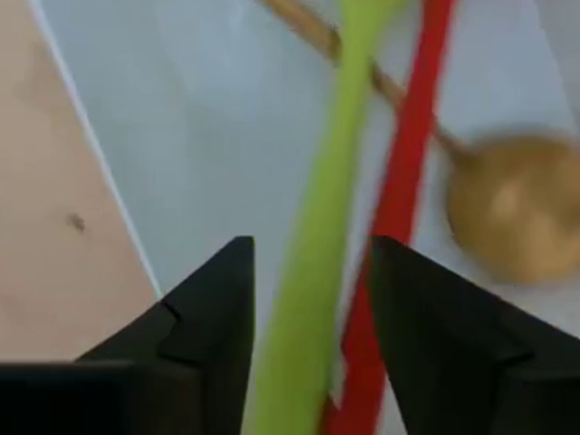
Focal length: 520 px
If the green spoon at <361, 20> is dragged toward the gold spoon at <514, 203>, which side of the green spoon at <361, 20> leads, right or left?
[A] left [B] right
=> [B] right
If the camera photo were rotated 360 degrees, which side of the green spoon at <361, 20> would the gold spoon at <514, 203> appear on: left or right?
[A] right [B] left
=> [A] right
